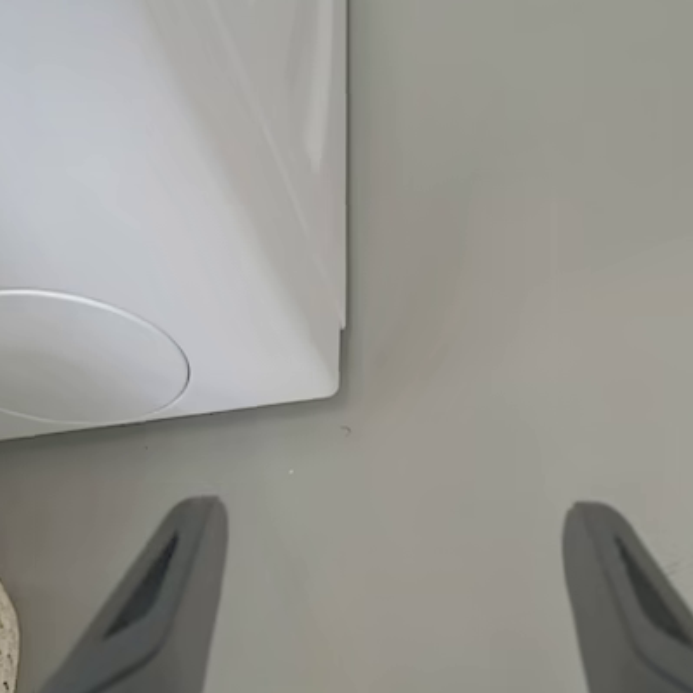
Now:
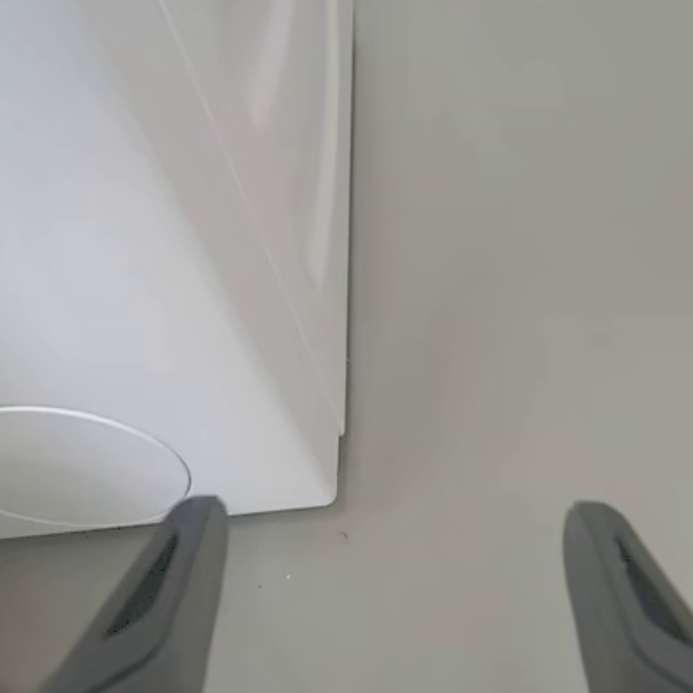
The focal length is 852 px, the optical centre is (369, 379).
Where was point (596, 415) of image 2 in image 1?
[601, 304]
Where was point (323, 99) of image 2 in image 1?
out of view
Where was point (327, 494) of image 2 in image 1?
[330, 387]
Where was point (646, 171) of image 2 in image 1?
[654, 55]
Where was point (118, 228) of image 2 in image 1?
[107, 89]
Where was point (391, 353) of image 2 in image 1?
[391, 246]
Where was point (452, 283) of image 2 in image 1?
[453, 175]
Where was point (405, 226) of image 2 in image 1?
[404, 117]
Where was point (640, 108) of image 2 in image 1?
out of view
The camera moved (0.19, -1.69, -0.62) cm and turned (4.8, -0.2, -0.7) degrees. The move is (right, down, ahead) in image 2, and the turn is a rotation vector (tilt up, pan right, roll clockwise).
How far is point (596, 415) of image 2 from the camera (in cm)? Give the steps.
Match in image 1: (601, 304)
Lens distortion: small
Without the rotation = (601, 304) rotated by (-4.8, 0.2, 0.7) degrees = (604, 378)
Disparity in y = 378 - 415 = -37 px
Pixels from centre = 378 - 379 = -1 px
Depth = (focal length × move down - pixels from centre × move ahead) / disparity = (852 × (-1.69) - (-1) × (-0.62)) / (-37) = (-1439.88 - 0.62) / (-37) = -1440.5 / (-37) = 38.9 cm
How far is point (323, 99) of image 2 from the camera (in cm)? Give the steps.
Match in image 1: out of view, so can't triangulate
Depth ≈ 46.0 cm
